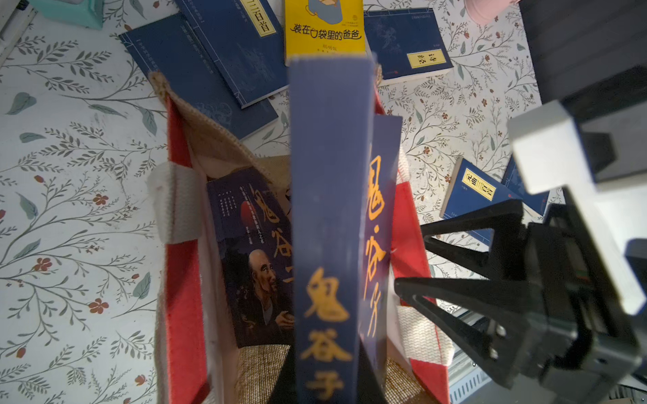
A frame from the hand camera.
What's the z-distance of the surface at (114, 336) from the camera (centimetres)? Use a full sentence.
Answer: From where the picture was taken, the surface at (114, 336) is about 29.3 cm away.
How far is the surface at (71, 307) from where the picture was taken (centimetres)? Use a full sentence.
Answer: The distance between the lens and the surface at (71, 307) is 28.1 cm.
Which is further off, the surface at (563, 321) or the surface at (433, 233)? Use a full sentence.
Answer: Between the surface at (433, 233) and the surface at (563, 321), the one that lies farther from the camera is the surface at (433, 233).
